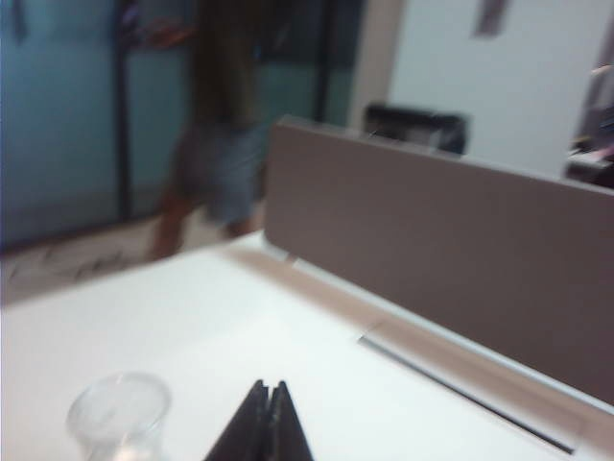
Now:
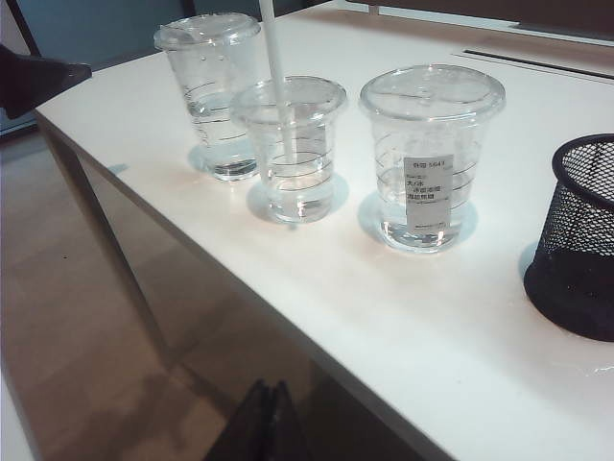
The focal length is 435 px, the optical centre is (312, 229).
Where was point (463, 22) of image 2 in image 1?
[360, 292]
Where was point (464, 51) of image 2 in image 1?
[361, 338]
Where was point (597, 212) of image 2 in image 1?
out of view
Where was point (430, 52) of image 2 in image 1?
[329, 332]
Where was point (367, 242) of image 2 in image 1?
out of view
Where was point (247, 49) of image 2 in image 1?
[156, 425]
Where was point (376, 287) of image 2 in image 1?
out of view
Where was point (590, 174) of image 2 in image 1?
out of view
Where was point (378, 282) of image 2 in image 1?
out of view
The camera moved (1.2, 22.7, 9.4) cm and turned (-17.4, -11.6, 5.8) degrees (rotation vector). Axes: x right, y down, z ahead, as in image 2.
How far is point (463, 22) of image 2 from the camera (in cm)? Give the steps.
Match in image 1: (360, 292)
Lens distortion: small
Without the rotation = (360, 292) rotated by (17.4, 11.6, -5.8) degrees = (453, 148)
Shift in y = 148 - 22 = 126 px
Pixels from centre = 148 - 229 = -81 px
Depth = (focal length · move down - pixels from centre · move ahead) / shift = (435 · 22.7 - (-81) · 9.4) / 126 = (9874.5 - (-761.4)) / 126 = 10635.9 / 126 = 84.4 cm
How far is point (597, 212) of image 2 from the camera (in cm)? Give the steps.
Match in image 1: out of view, so can't triangulate
Depth by eye ≈ 23.7 cm
